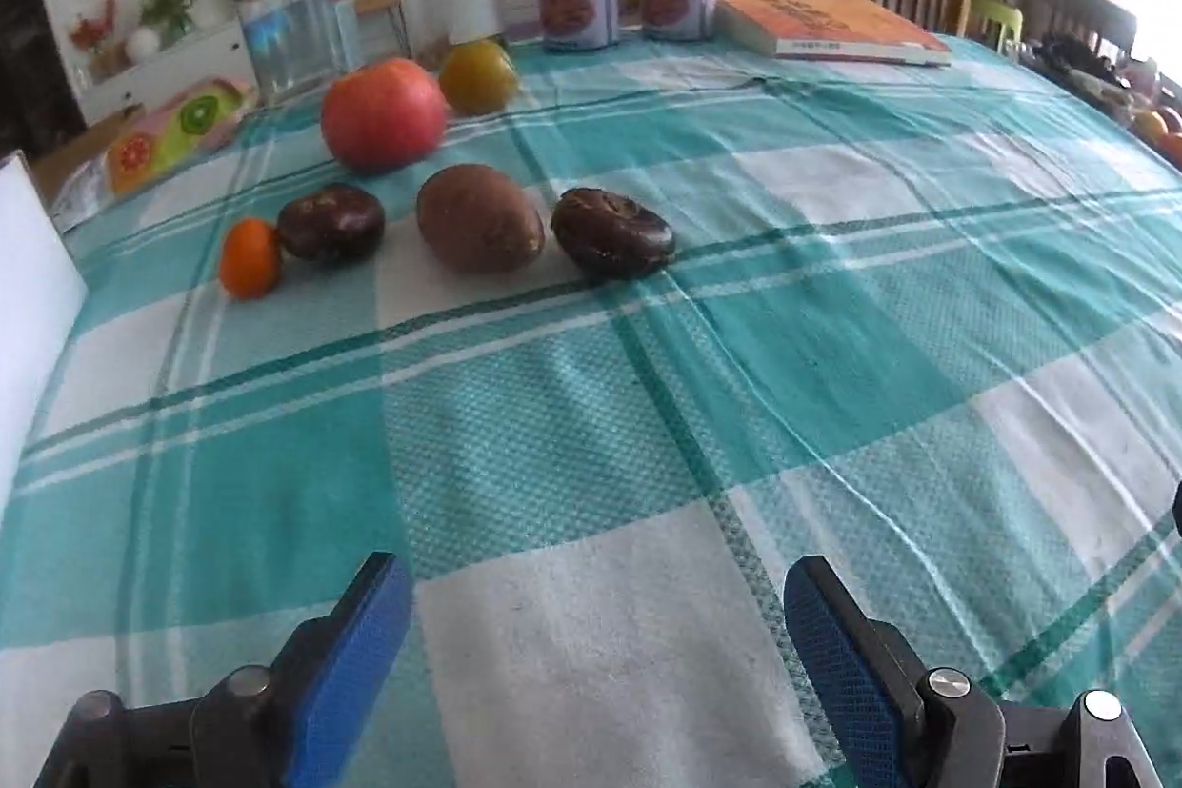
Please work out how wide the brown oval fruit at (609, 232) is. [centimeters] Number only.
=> 4.2
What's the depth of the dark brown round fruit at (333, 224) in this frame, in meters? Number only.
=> 0.210
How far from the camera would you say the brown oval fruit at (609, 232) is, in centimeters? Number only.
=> 19.2
